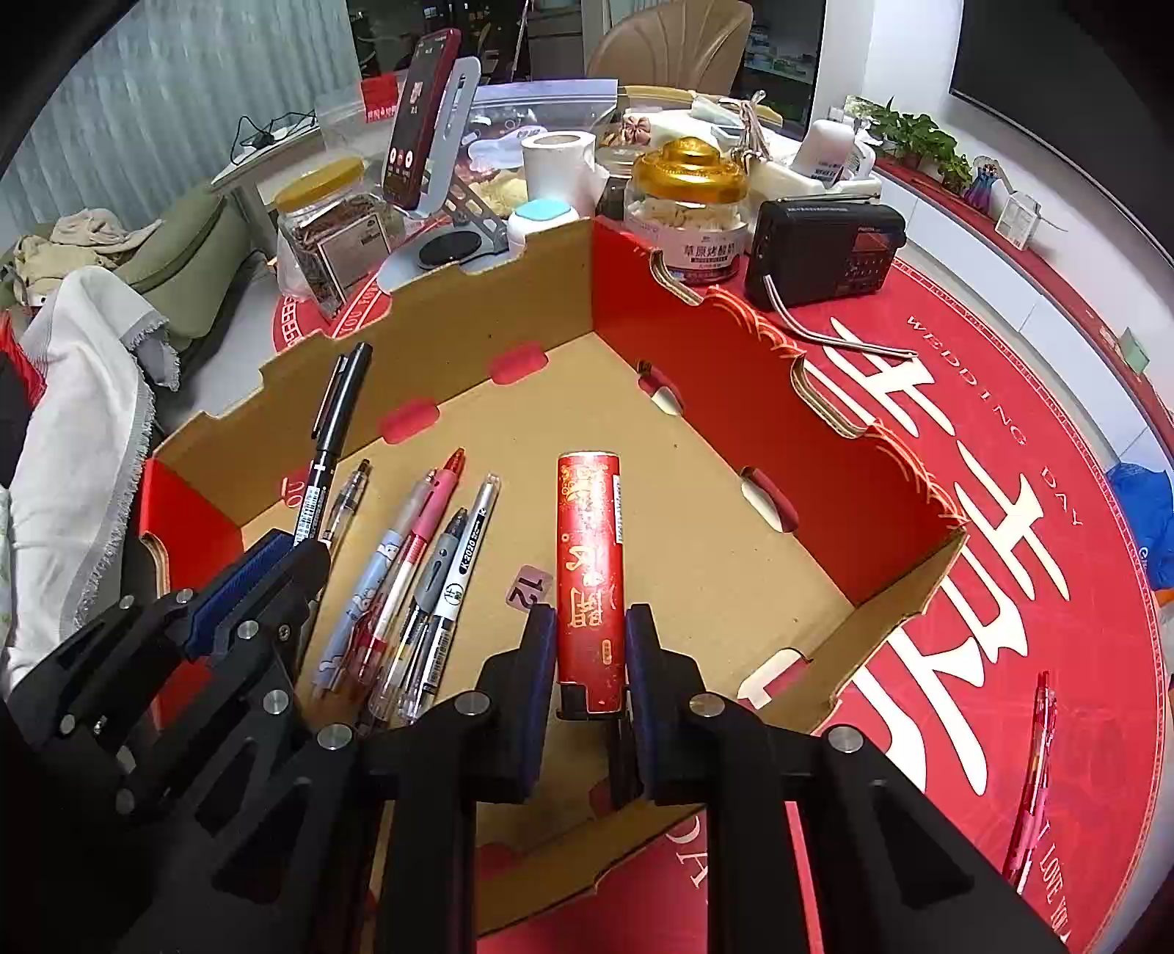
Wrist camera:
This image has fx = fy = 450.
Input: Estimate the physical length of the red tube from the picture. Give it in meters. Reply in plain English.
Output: The overall length of the red tube works out to 0.076 m.
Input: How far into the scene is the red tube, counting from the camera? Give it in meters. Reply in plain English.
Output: The camera is separated from the red tube by 0.122 m.
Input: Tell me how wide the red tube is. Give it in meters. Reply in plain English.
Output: Side to side, the width of the red tube is about 0.019 m.
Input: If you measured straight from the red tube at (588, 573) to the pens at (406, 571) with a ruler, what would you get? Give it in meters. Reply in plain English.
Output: distance from the red tube to the pens is roughly 0.121 m
